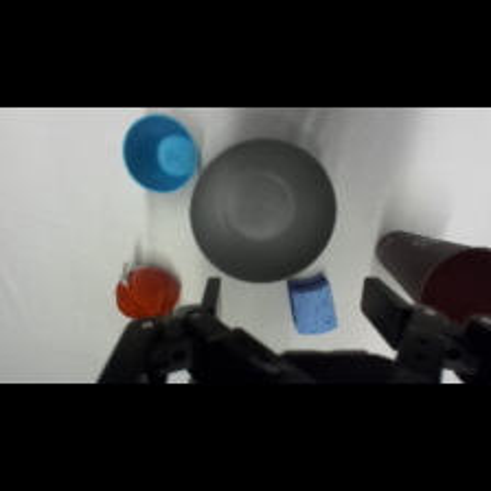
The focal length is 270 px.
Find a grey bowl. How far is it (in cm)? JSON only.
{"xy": [264, 209], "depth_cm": 37.9}
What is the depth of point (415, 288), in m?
0.282
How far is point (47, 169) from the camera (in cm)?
37.5
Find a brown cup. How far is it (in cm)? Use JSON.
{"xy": [439, 275], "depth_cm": 33.6}
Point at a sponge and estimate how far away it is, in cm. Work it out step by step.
Position in the image: (312, 303)
Edges: (307, 280), (317, 333)
Apparent size = √((317 - 307)² + (333 - 280)²) = 54 px
Physical size ≈ 8.0 cm
Depth = focal length × physical size / apparent size = 270 × 8.0 / 54 = 40.0 cm
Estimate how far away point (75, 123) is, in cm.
35.7
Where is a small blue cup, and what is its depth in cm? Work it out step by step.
Position in the image: (161, 154)
Edges: (135, 179), (184, 129)
Apparent size = √((184 - 135)² + (179 - 129)²) = 70 px
Physical size ≈ 9.0 cm
Depth = focal length × physical size / apparent size = 270 × 9.0 / 70 = 34.7 cm
